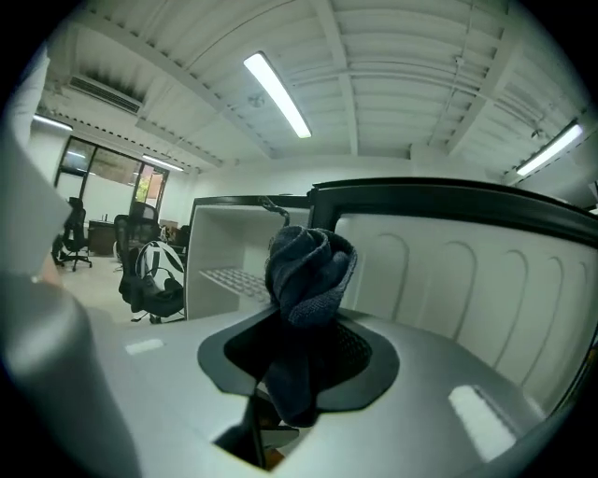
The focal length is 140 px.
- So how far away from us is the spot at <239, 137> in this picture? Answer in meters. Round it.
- It's about 2.34 m away.
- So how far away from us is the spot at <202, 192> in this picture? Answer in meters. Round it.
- It's about 3.62 m away.
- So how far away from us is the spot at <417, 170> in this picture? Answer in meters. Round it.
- It's about 1.62 m away.
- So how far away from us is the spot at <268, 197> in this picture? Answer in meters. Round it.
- It's about 0.25 m away.
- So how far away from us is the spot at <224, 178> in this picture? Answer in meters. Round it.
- It's about 3.30 m away.
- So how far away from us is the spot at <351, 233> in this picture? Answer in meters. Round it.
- It's about 0.13 m away.
